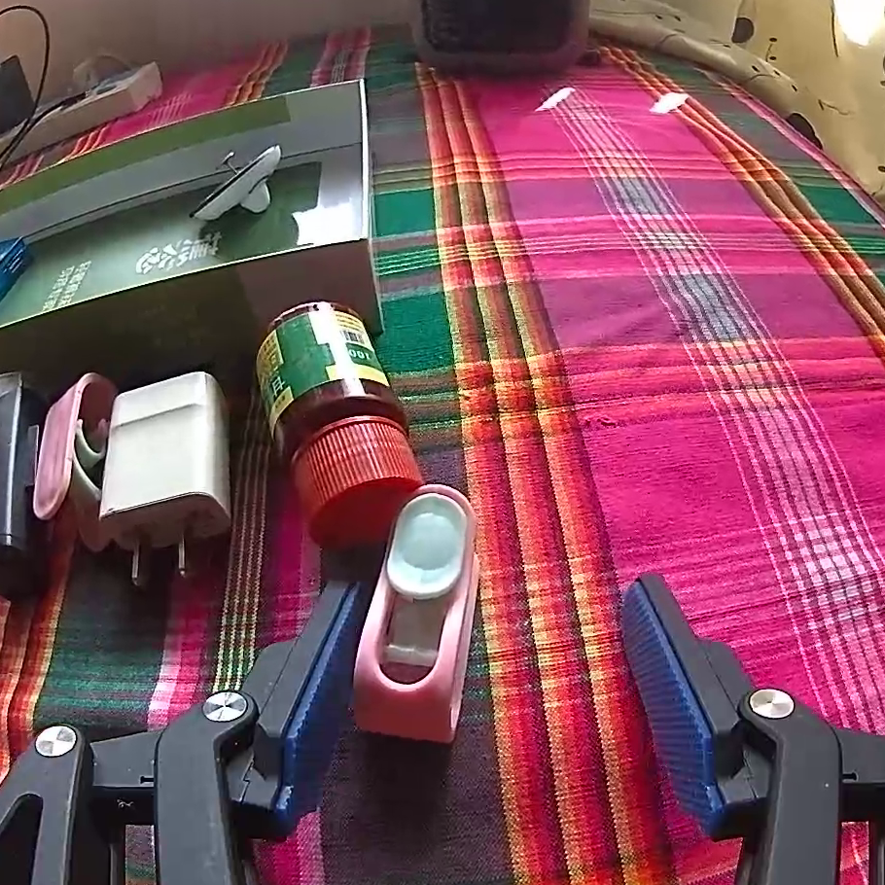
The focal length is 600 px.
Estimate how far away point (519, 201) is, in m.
0.231
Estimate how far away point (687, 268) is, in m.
0.201
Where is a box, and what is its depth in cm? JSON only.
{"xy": [140, 293], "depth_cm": 14.9}
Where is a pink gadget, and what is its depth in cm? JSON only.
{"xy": [409, 670], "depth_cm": 10.1}
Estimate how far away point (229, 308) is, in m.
0.162
